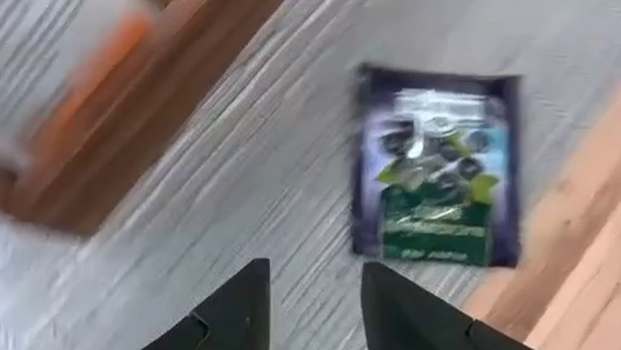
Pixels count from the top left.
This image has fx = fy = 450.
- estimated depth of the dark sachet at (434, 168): 17.3 centimetres
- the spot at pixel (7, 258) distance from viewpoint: 15.5 centimetres
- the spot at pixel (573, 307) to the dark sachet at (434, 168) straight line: 7.3 centimetres
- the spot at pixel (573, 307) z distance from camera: 16.9 centimetres
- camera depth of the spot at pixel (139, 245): 16.0 centimetres
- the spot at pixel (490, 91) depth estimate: 18.3 centimetres
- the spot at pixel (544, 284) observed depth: 17.0 centimetres
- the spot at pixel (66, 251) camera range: 15.7 centimetres
